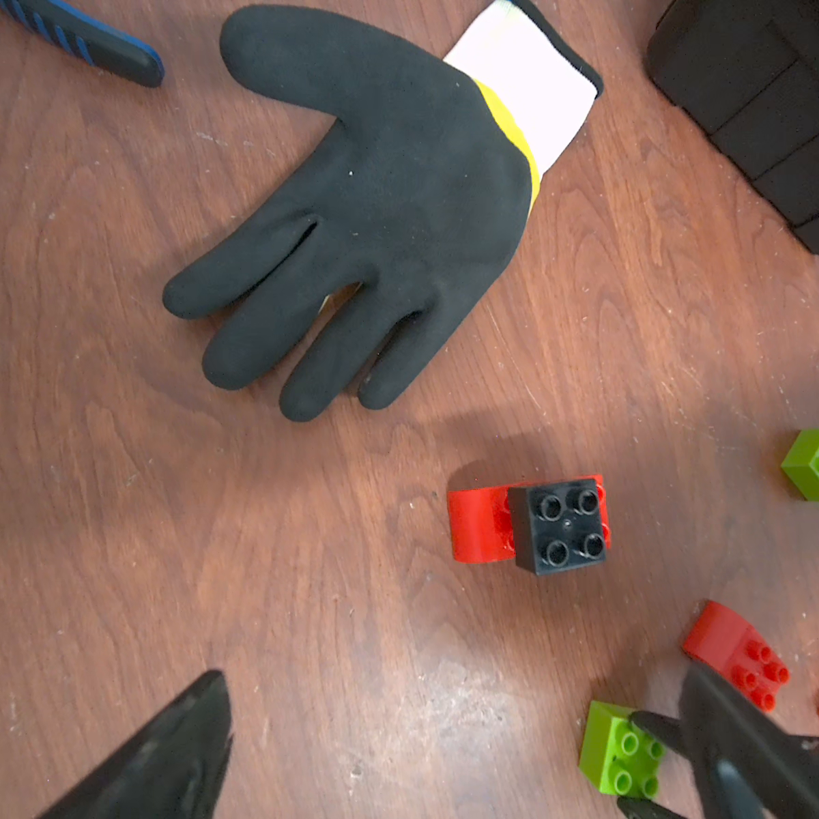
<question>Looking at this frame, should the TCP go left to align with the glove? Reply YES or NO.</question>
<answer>YES</answer>
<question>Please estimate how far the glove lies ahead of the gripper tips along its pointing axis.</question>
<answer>about 17.7 cm</answer>
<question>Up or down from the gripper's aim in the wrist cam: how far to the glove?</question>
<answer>up 7.2 cm</answer>
